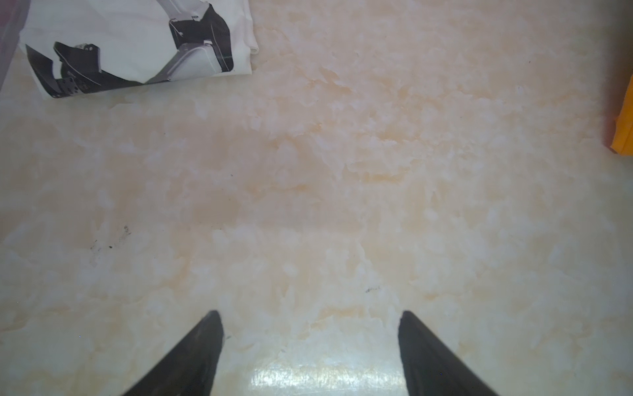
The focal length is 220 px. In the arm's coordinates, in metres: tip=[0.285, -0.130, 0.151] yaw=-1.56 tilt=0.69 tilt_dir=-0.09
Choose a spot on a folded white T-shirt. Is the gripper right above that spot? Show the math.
Folded white T-shirt: pixel (137, 37)
Spot straight below the gripper: (295, 281)
Gap right in the picture ≈ -0.170 m
Gap up in the picture ≈ 0.234 m
Picture right, in the arm's axes = (cos(yaw), sin(yaw)) = (cos(-1.56), sin(-1.56)) = (0.011, -1.000)
Picture up, in the arm's axes = (-sin(yaw), cos(yaw)) = (1.000, 0.011)
Move = gap right × picture right + gap up × picture up = -0.170 × (0.011, -1.000) + 0.234 × (1.000, 0.011) = (0.232, 0.173) m
Target = tip + move = (0.285, -0.130) + (0.232, 0.173) = (0.517, 0.043) m
Length of the move = √(0.232² + 0.173²) = 0.289 m
Lined up (within 0.02 m)? 0.289 ≥ 0.02, so no
